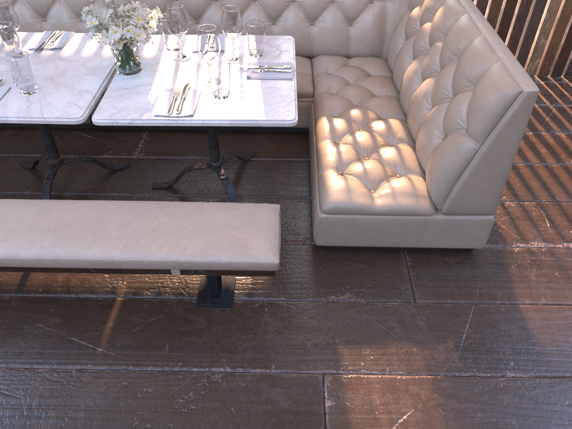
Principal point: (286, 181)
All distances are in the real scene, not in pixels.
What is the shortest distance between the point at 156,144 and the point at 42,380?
1463 millimetres

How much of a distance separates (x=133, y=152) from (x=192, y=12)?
37.4 inches

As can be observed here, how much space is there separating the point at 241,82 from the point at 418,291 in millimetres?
1171

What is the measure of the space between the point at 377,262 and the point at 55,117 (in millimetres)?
1472

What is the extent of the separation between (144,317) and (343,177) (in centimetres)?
102

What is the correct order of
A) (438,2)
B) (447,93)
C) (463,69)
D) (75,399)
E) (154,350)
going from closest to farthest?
(75,399), (154,350), (463,69), (447,93), (438,2)

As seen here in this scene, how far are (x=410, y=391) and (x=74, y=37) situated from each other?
86.6 inches

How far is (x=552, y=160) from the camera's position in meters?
2.83

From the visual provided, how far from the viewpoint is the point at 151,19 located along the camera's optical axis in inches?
79.7

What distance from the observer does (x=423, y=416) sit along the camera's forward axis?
170 cm

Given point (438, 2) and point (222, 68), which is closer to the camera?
point (222, 68)

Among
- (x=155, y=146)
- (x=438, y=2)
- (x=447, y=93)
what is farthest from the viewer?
(x=155, y=146)

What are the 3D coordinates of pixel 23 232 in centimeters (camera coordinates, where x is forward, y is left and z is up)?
(180, 96, -19)

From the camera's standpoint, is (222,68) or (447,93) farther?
(447,93)

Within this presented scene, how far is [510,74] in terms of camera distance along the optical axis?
5.94 ft

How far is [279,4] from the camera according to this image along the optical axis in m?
3.01

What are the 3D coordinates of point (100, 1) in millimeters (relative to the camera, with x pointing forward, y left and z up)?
(3048, 1142, 1109)

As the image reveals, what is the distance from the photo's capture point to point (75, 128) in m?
3.02

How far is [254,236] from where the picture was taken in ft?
5.90

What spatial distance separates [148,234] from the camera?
180cm

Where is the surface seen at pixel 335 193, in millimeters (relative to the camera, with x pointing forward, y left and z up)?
(2110, -213, -53)

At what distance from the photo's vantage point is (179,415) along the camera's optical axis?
1.69 metres

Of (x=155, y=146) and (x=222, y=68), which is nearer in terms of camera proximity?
(x=222, y=68)
